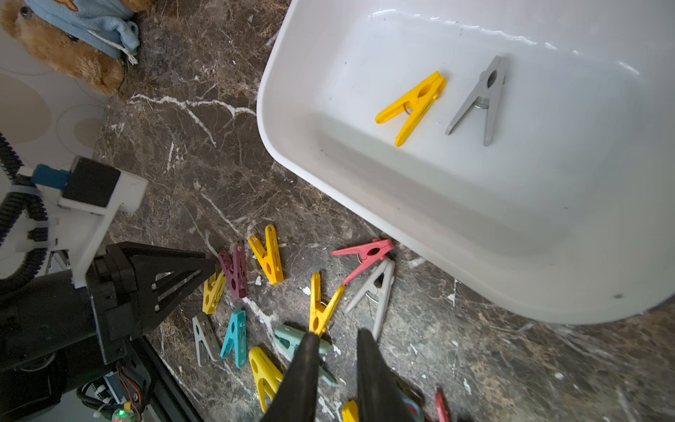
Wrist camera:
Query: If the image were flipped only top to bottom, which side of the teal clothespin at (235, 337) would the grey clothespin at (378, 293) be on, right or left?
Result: Right
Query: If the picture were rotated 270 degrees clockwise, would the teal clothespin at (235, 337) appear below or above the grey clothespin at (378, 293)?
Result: Below
